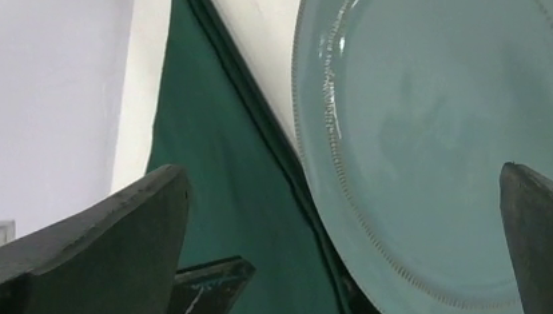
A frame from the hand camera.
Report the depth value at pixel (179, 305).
38.8 cm
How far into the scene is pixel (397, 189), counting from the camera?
29.9 cm
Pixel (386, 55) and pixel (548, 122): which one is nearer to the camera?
pixel (548, 122)
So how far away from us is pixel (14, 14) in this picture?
65.5 cm
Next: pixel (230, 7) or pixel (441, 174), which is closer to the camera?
pixel (441, 174)
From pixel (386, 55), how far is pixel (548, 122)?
9.8 cm
